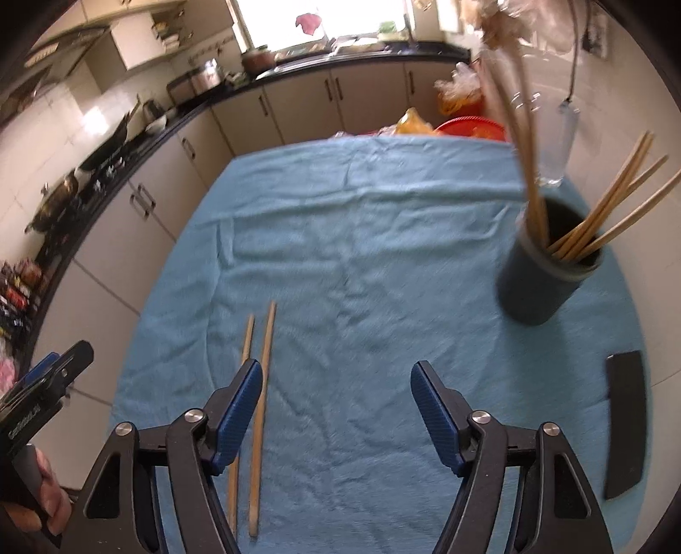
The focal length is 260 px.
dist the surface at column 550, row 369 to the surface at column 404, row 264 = 0.189 meters
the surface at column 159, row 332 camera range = 0.286 meters
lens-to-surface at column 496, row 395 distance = 0.182 meters
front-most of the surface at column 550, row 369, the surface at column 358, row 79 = the surface at column 550, row 369
